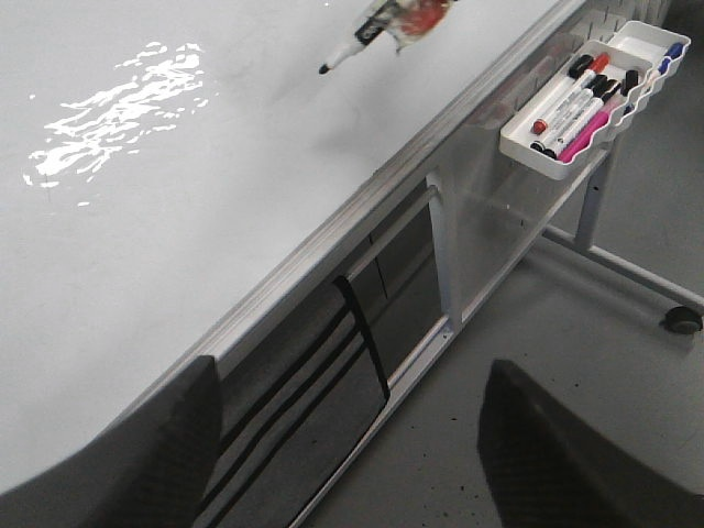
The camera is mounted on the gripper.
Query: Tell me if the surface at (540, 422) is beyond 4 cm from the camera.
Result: yes
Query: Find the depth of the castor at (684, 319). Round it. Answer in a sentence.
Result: The castor at (684, 319) sits about 112 cm away.
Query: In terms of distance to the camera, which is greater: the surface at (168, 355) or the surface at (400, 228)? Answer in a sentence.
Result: That would be the surface at (400, 228).
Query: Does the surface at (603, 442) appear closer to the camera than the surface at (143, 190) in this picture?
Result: yes
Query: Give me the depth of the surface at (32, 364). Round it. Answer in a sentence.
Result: The surface at (32, 364) sits about 30 cm away.
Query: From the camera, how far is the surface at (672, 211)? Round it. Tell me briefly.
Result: About 133 cm from the camera.
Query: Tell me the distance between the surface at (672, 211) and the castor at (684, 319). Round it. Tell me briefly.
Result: Approximately 34 cm.
